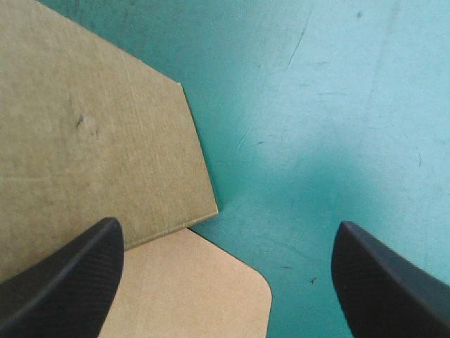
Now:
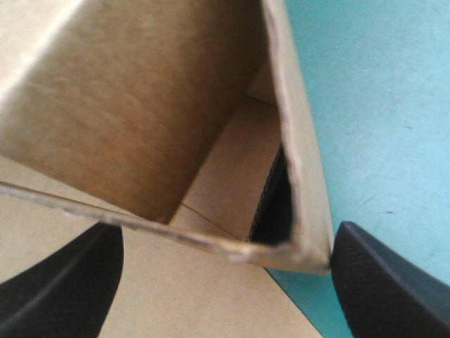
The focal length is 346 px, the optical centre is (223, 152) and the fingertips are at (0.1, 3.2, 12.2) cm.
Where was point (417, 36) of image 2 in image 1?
out of view
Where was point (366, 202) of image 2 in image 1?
[241, 140]
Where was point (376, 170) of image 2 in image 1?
[241, 110]
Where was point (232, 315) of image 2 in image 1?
[167, 268]
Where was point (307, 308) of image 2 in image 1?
[218, 240]
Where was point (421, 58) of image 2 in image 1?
out of view
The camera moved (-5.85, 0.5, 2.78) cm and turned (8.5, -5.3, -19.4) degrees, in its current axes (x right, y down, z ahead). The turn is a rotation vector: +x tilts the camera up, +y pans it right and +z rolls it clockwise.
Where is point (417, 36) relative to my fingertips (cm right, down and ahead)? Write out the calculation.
In image 1: out of view, so can't triangulate
Depth by eye ≈ 23.6 cm
Right of the camera ≈ 13.0 cm
Down from the camera ≈ -7.8 cm
From the fingertips = (right, down, depth) − fingertips = (13.0, -7.8, 23.6) − (0.1, 3.2, 12.2) = (12.9, -11.0, 11.4) cm
Would the fingertips close on that exact spot? no
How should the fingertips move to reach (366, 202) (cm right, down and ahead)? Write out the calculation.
In image 1: (241, 140)
Lens distortion: small
With the camera's turn undone = (241, 140) rotated by (-8.5, 5.3, 19.4) degrees = (267, 203)
Shift in x = 267 − 366 = -99 px
Pixels from centre = 267 − 223 = 44 px
Depth = (focal length × move right − pixels from centre × move ahead) / shift = (346 × (-5.85) − 44 × 2.78) / (-99) = (-2024.1 − 122.32) / (-99) = -2146.42 / (-99) = 21.7 cm
Right of the camera = (x − centre x) × depth / focal length = (366 − 223) × 21.7 / 346 = 9.0 cm
Down from the camera = (y − centre y) × depth / focal length = (202 − 152) × 21.7 / 346 = 3.1 cm
From the fingertips = (right, down, depth) − fingertips = (9.0, 3.1, 21.7) − (0.1, 3.2, 12.2) = (8.9, -0.1, 9.5) cm
Would the fingertips close on that exact spot? no
